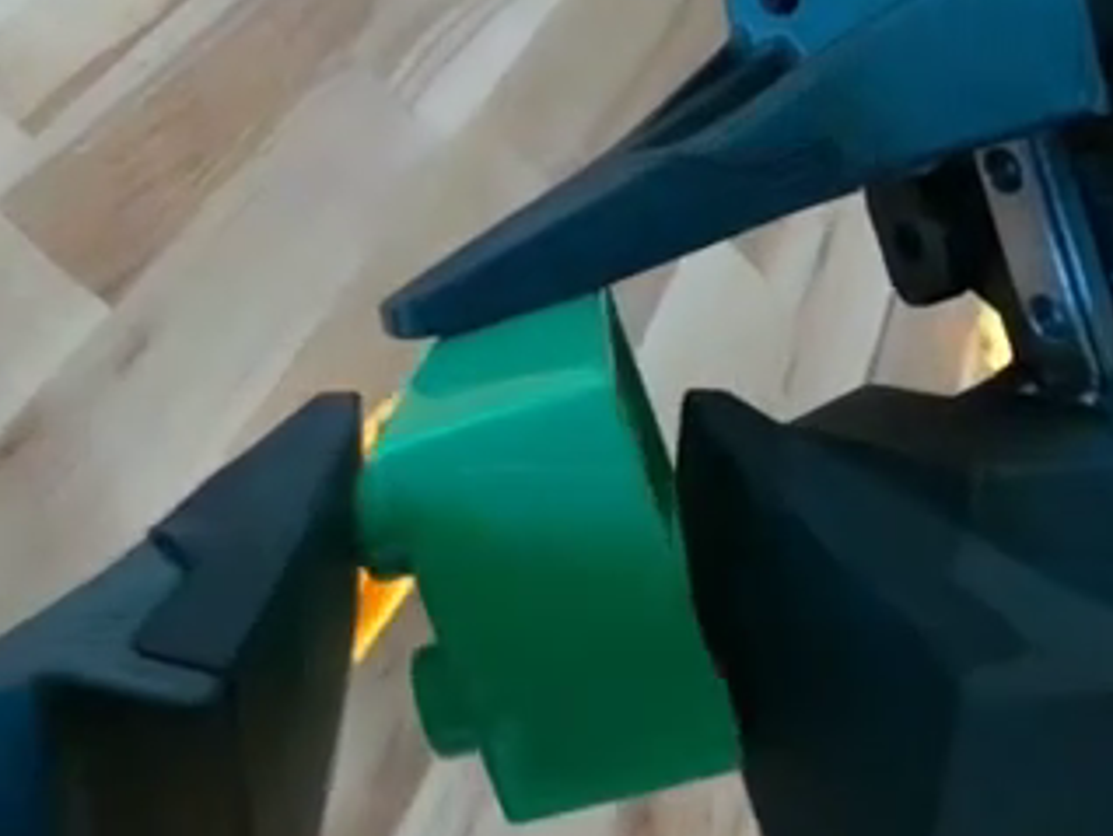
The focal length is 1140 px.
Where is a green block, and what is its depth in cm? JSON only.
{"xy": [516, 487], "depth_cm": 9.3}
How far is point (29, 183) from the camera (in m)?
0.286
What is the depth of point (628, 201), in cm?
13.5
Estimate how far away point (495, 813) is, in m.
0.283
